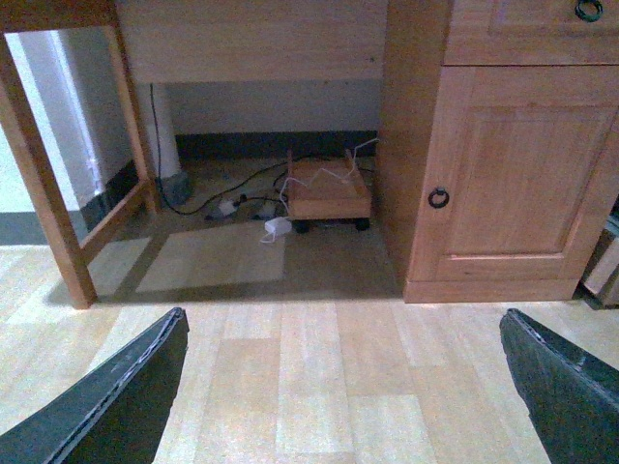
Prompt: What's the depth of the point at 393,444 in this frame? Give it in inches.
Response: 25.0 in from the camera.

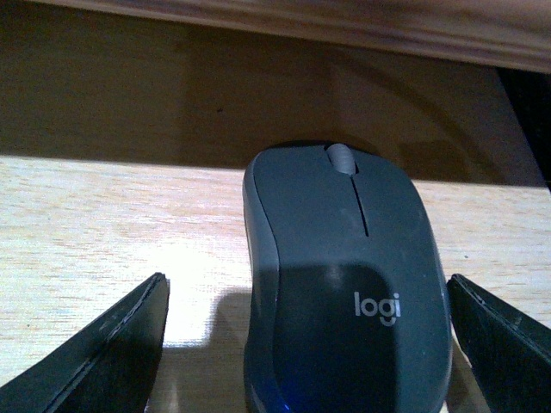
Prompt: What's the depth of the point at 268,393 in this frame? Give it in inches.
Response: 3.1 in from the camera.

